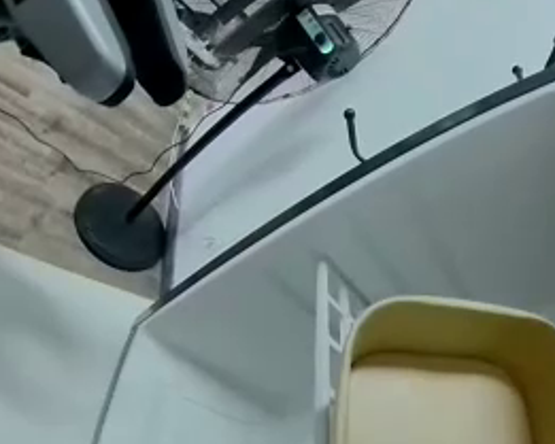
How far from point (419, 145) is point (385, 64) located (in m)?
1.080

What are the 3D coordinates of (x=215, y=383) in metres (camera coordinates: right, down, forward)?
(-0.078, 0.181, 0.342)

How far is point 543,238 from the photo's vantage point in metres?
0.194

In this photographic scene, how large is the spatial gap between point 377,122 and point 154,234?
1021 millimetres

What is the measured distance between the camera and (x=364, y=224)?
0.715ft

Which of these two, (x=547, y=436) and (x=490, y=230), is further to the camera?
(x=490, y=230)

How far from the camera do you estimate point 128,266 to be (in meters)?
1.263

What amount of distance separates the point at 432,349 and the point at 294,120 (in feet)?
4.070

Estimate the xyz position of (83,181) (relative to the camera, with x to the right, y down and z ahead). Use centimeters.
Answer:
(-81.0, -19.9, 134.0)

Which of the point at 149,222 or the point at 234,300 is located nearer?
the point at 234,300

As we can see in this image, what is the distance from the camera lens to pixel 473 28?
3.011 feet

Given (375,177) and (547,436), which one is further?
(375,177)

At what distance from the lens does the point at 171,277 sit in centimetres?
131.2

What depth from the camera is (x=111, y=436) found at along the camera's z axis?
235 mm

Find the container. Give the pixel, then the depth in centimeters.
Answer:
[451,432], 10.8 centimeters

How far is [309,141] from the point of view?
1.129 meters

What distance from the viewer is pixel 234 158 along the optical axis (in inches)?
57.04

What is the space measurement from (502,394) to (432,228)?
12.4 centimetres
